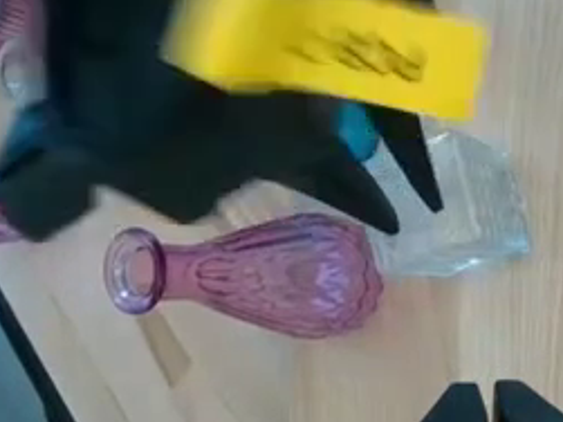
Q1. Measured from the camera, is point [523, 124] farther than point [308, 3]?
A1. yep

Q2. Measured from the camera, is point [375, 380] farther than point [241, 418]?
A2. nope

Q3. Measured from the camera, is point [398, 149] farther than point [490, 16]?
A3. nope

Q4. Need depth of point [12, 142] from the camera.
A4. 22.8 cm or so.

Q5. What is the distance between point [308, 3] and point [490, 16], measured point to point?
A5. Roughly 28.4 cm in a straight line.

